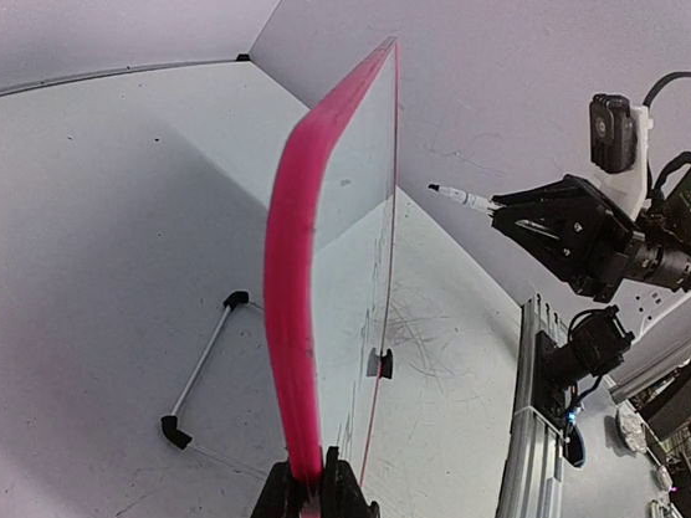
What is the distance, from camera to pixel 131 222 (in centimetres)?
34.9

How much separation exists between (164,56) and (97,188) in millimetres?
362

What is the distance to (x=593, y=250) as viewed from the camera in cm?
28.5

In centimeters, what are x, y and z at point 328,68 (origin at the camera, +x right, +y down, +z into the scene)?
(-2.8, -36.0, 74.7)

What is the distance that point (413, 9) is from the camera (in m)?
0.648

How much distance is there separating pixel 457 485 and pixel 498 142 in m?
0.550

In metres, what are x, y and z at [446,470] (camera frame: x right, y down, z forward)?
(0.105, 0.213, 0.385)

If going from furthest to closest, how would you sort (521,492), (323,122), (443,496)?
1. (521,492)
2. (443,496)
3. (323,122)

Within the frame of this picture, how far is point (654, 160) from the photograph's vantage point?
582 millimetres

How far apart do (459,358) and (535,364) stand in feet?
0.567

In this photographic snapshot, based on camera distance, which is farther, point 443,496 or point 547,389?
point 547,389

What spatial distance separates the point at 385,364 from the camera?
1.416 ft

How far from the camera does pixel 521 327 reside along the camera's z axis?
0.699m

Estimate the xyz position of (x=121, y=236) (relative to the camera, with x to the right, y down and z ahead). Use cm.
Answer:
(-19.6, -2.0, 33.4)

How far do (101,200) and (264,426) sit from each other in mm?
248

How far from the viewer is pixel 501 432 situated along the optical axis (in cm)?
47.7

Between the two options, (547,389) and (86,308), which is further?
(547,389)

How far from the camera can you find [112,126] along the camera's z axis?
412 millimetres

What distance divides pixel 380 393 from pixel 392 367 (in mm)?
38

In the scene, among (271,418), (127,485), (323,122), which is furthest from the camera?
(271,418)

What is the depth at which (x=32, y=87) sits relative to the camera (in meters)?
0.379

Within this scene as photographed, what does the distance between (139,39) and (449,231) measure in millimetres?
624

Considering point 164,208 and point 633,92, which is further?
point 633,92
